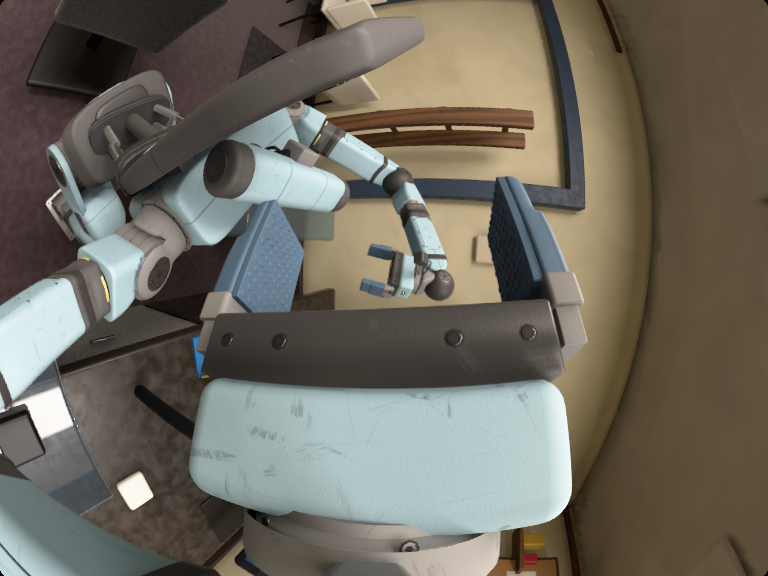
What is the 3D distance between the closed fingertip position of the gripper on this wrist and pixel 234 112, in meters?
0.21

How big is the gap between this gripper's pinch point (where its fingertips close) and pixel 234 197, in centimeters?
33.6

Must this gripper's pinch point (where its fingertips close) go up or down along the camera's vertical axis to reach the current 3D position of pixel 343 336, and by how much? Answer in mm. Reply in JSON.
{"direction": "down", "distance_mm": 44}

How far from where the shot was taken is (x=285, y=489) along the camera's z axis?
0.05m

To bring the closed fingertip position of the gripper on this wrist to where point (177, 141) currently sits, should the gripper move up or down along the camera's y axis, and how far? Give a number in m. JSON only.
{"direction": "up", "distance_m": 0.138}

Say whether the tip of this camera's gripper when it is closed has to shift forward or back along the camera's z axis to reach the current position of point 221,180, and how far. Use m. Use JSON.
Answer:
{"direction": "forward", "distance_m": 0.203}

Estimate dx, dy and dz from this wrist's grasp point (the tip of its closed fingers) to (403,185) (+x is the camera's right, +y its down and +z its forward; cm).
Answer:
(5.8, -27.9, 70.7)

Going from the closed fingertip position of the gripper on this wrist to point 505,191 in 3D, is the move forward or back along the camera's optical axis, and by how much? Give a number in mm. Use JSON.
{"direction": "back", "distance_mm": 29}

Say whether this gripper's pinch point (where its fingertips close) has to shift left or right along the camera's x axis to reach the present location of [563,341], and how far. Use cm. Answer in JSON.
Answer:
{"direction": "right", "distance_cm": 4.6}

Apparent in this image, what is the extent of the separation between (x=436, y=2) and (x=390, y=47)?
9.373 feet

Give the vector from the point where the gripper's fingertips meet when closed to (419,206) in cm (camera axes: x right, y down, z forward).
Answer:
(10.1, -20.2, 67.3)

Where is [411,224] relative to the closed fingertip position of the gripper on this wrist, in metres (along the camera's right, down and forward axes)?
(0.073, -0.139, 0.635)

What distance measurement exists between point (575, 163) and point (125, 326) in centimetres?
259.0

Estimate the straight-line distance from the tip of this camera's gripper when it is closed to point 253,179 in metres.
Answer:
0.33

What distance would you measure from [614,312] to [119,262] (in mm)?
2539

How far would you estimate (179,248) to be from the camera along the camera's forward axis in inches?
16.75

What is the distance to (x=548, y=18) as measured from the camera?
4.332ft

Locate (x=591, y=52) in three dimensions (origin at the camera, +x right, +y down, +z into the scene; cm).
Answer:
(174.2, -197.7, 136.9)

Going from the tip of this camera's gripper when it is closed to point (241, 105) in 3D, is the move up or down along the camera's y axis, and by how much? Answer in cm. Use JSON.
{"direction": "up", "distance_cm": 13.4}

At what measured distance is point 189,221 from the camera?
0.41m
